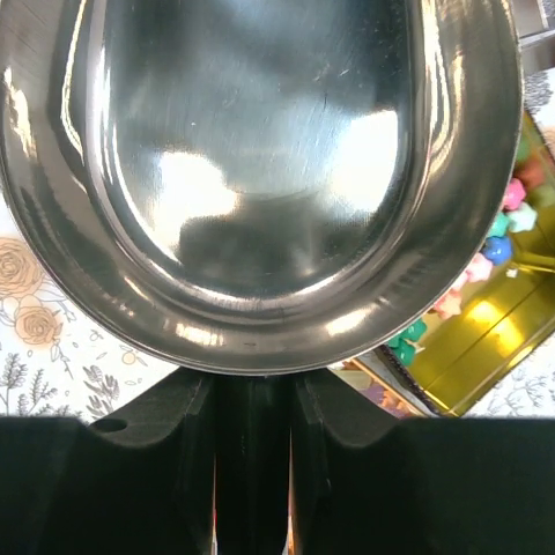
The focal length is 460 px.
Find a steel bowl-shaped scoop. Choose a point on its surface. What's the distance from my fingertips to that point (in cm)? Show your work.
Where the fingertips would meet: pixel (255, 341), depth ≈ 14.9 cm
Steel bowl-shaped scoop: pixel (254, 182), depth ≈ 12.8 cm
Ahead = object depth - fingertip depth = 12.8 - 14.9 = -2.1 cm
Right of the fingertips ≈ 0.0 cm
Down from the fingertips ≈ -4.7 cm
Distance = √(ahead² + right² + down²) = √((-2.1)² + 0.0² + (-4.7)²) = 5.1 cm
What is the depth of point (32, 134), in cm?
11.1
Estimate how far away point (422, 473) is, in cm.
3.6
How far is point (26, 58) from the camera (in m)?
0.111
